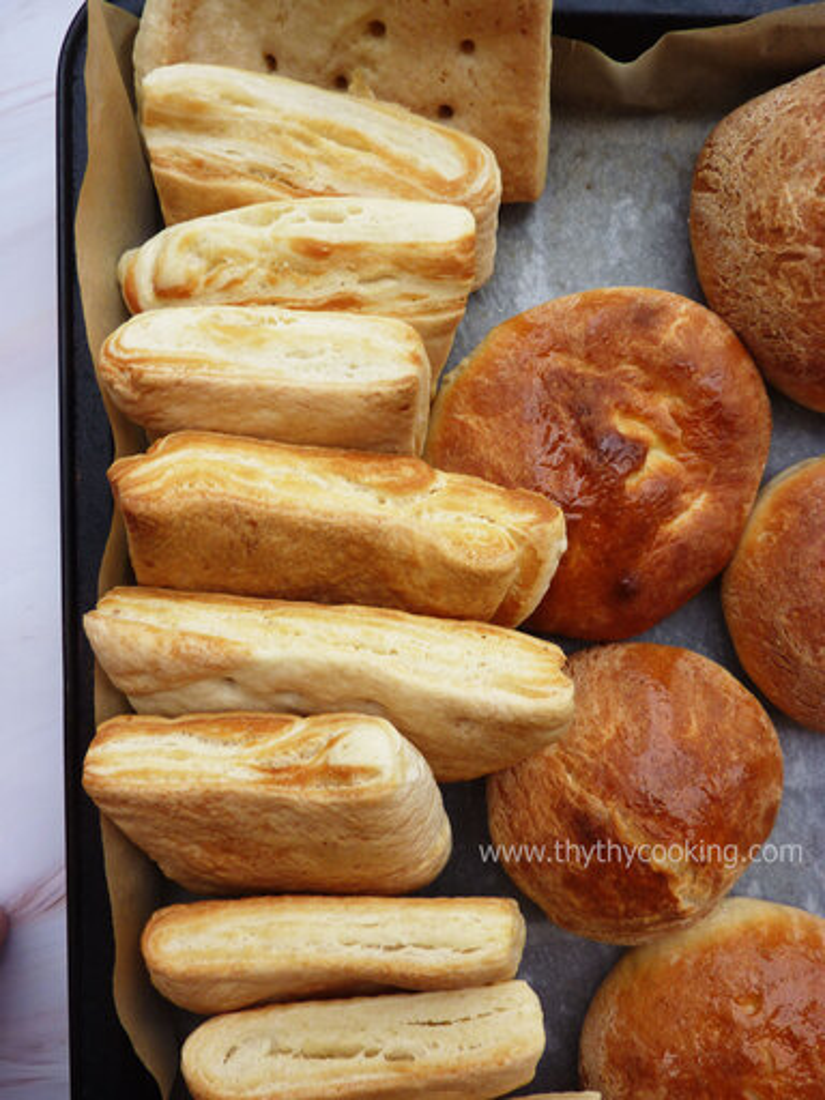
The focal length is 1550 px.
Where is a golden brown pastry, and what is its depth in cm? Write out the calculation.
Location: (338, 671)
Edges: (89, 632), (570, 705)
Size in pixels = √((570 − 89)² + (705 − 632)²) = 487 px
Actual size ≈ 11.5 cm
Depth = focal length × actual size / size in pixels = 1550 × 11.5 / 487 = 36.6 cm
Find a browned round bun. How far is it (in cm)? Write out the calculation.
Location: (617, 447)
Edges: (553, 301), (682, 602)
Size in pixels = √((682 − 553)² + (602 − 301)²) = 327 px
Actual size ≈ 8.9 cm
Depth = focal length × actual size / size in pixels = 1550 × 8.9 / 327 = 42.2 cm
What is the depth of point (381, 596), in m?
0.382
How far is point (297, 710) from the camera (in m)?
0.373
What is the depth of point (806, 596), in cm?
41.9
